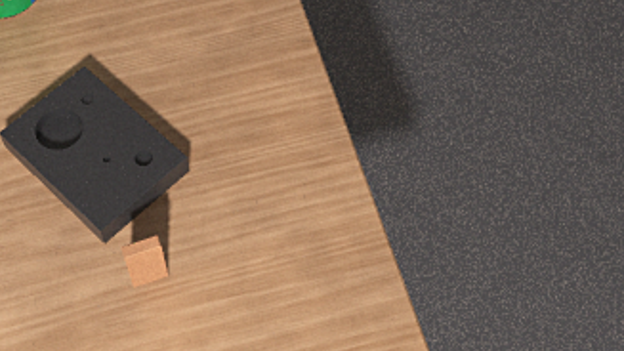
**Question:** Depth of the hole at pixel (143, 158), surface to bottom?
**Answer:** 0.6 cm

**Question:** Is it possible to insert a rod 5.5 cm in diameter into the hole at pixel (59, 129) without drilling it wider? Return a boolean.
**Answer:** false

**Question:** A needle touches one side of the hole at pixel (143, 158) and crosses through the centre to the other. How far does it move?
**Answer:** 1.4 cm

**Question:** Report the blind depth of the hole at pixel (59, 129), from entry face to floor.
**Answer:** 1.2 cm

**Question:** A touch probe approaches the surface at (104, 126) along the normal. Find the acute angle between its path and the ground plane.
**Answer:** 90°

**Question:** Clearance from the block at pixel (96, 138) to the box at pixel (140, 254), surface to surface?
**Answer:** 3.3 cm

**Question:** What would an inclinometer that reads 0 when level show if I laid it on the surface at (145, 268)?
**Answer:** 90°

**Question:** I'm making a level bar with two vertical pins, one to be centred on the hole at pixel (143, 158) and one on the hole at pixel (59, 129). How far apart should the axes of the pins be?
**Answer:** 7.1 cm

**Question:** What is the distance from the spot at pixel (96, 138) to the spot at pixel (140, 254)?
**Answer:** 12.1 cm

